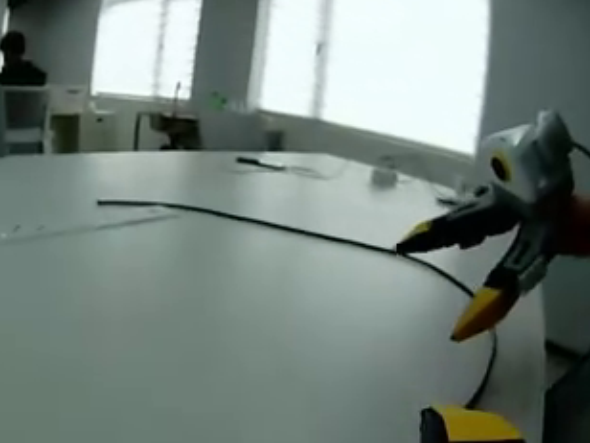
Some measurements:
When the surface at (368,18) and the surface at (135,83) are compared by distance to the camera, the closer is the surface at (368,18).
The surface at (368,18) and the surface at (468,75) sit about 0.79 m from each other.
The scene depth at the surface at (347,50) is 2.66 m.
In this image, the depth of the surface at (136,215) is roughly 0.60 m.
Comparing the surface at (518,261) with the surface at (468,75), the nearer to the camera is the surface at (518,261).
In the real scene, the surface at (135,83) and the surface at (518,261) are separated by 4.24 m, point to point.
The distance from the camera to the surface at (163,81) is 3.60 m.
